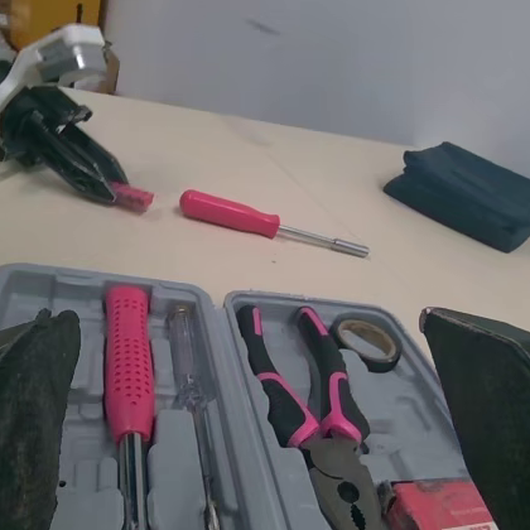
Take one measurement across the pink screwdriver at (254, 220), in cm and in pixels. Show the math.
Real span ≈ 17.4 cm
Opposite edges: (181, 201), (369, 250)
Apparent span = √((369 - 181)² + (250 - 201)²) = 194 px
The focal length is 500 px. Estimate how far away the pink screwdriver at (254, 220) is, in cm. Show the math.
Depth = focal length × real span / apparent span = 500 × 17.4 / 194 = 44.8 cm
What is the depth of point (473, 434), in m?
0.081
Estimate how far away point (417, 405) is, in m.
0.271
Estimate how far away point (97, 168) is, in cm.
39.2
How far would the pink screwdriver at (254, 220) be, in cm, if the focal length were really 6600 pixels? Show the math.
Depth = focal length × real span / apparent span = 6600 × 17.4 / 194 = 592.0 cm
